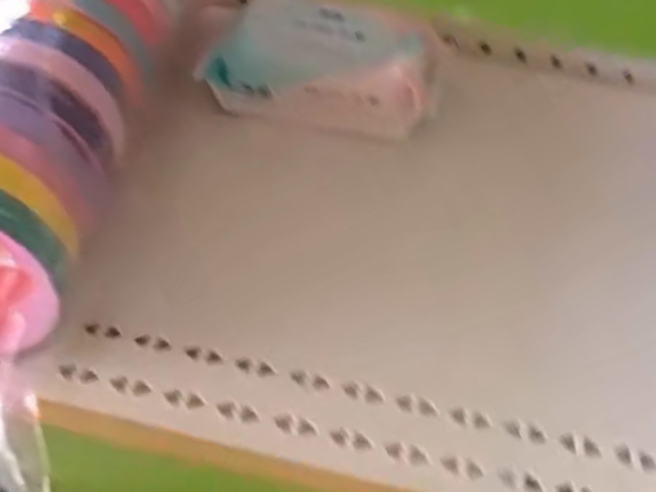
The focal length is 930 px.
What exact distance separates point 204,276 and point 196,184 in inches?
2.23

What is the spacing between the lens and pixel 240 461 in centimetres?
40.5

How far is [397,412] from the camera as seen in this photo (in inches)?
16.97

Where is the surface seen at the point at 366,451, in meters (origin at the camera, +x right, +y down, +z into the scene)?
(0.017, 0.088, 0.419)

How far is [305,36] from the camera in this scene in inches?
21.62

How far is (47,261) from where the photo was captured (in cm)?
37.9

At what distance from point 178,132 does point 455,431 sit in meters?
0.23

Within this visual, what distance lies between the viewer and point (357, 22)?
55.0 centimetres

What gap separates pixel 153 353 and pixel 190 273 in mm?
101

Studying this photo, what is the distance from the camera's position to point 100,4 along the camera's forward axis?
47.4cm

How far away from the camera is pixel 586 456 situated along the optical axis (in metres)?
0.42

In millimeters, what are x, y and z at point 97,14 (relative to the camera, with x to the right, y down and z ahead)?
(-118, -120, 474)

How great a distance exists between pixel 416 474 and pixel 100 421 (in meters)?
0.14

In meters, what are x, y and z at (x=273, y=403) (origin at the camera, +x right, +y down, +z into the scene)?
(-0.024, 0.069, 0.432)

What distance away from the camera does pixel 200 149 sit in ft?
1.73

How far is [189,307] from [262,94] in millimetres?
131

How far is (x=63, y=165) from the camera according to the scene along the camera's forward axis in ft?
1.39

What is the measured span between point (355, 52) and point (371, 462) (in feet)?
0.82
